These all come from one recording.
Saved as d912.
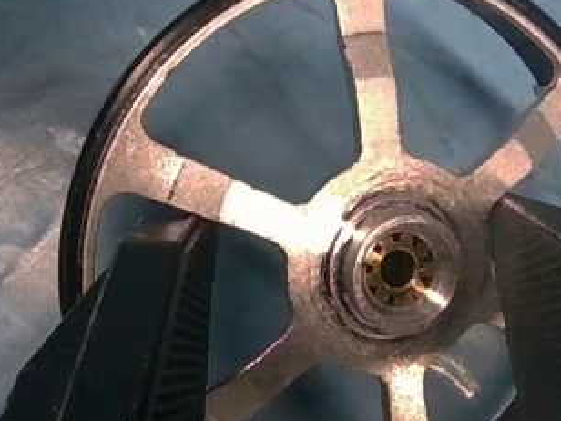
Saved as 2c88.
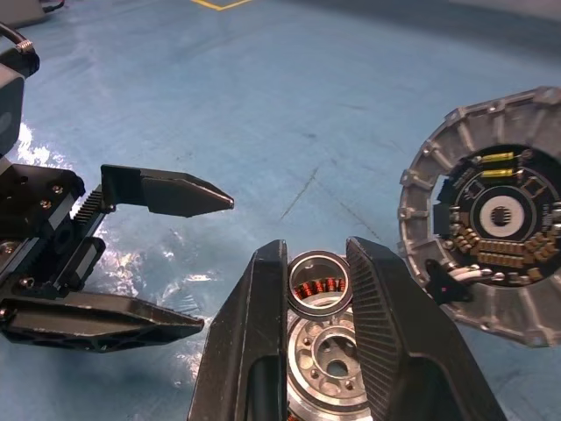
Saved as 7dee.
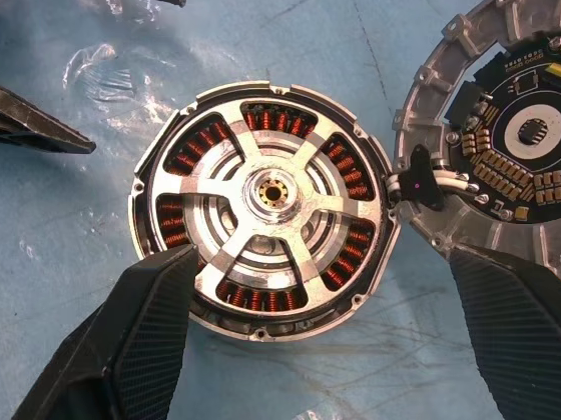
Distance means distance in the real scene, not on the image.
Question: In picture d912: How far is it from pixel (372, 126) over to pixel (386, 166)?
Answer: ~6 mm.

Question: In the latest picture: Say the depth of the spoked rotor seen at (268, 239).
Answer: ~138 mm.

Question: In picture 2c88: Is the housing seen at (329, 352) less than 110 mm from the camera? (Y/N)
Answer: N.

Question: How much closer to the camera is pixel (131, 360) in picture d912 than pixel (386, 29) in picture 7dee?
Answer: 141 mm.

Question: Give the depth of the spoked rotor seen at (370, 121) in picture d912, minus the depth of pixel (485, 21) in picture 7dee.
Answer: -29 mm.

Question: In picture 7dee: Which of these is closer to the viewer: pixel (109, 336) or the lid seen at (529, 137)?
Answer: Pixel (109, 336).

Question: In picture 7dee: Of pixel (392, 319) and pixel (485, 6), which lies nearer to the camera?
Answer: Pixel (485, 6).

